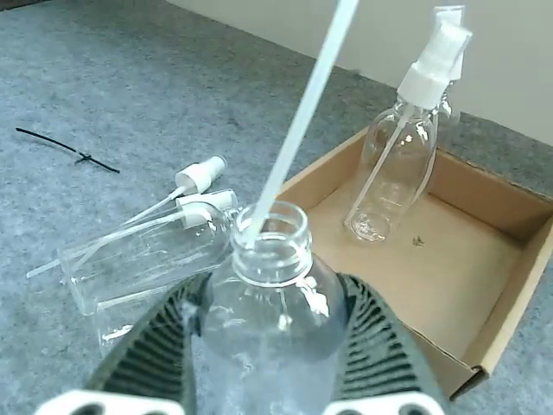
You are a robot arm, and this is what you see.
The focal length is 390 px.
the capped bottle at [393, 165]–the cardboard box at [518, 286] distance:
98 millimeters
camera-to-table at [104, 78] distance:
427 millimeters
nearer of the spot at pixel [32, 203] and the capped bottle at [393, 165]:
the capped bottle at [393, 165]
estimated depth of the cardboard box at [518, 286]:
221 millimeters
the spot at pixel [182, 253]/the spot at pixel [148, 335] farther from lens:
the spot at pixel [182, 253]
distance from camera to the spot at pixel [140, 334]:
91 millimeters
greater camera distance (the spot at pixel [528, 138], the spot at pixel [169, 325]):
the spot at pixel [528, 138]
the spot at pixel [45, 312] z distance from camera:
224 millimeters
